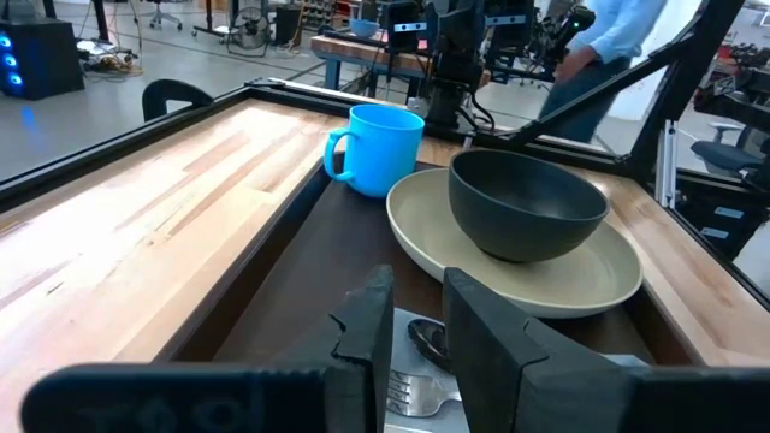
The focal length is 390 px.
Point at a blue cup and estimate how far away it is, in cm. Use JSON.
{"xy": [383, 131], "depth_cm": 40.6}
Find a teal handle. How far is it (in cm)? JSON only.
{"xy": [338, 132], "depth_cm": 40.6}
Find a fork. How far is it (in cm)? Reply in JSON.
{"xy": [418, 396], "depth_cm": 22.8}
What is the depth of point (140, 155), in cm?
45.3
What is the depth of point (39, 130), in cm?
234.5
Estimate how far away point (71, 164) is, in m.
0.396
